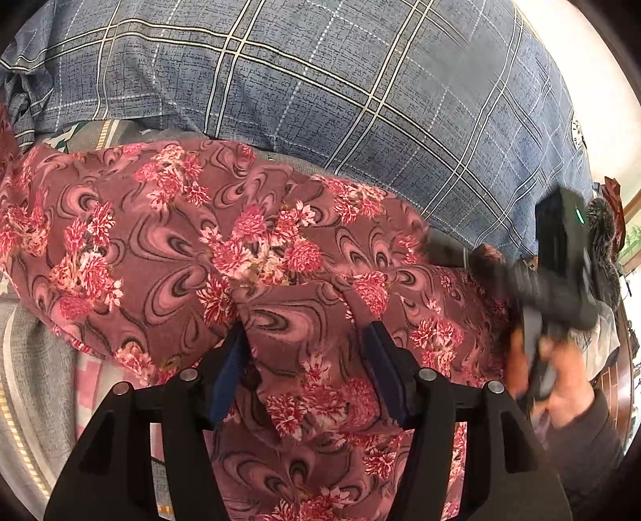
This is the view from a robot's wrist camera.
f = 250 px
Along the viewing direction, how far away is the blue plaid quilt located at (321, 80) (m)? 0.195 m, roughly.
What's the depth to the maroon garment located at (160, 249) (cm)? 11.4 cm.
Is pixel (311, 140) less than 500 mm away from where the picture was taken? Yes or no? yes
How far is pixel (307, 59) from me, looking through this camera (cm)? It's roughly 17.8 cm from the lens.
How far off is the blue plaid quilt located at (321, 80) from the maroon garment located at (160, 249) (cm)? Around 21.2 cm, point to point.
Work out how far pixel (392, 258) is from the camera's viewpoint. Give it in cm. It's roughly 18.6 cm from the lens.
